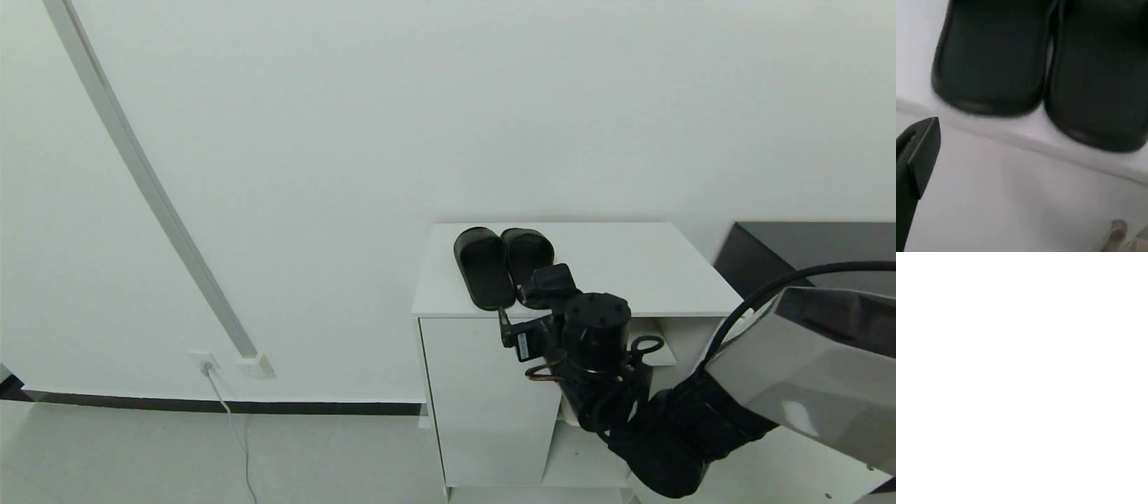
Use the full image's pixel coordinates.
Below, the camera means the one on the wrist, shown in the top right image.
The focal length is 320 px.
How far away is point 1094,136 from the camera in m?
0.203

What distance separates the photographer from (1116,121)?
206mm

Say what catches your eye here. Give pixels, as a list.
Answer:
- black slippers (1055, 52)

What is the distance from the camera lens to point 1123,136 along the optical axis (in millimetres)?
201

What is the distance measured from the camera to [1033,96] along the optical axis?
21.8 centimetres

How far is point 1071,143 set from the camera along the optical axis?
8.27 inches

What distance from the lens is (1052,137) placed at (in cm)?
21.2

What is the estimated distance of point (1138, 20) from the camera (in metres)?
0.263

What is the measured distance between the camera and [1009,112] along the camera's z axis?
0.213 m
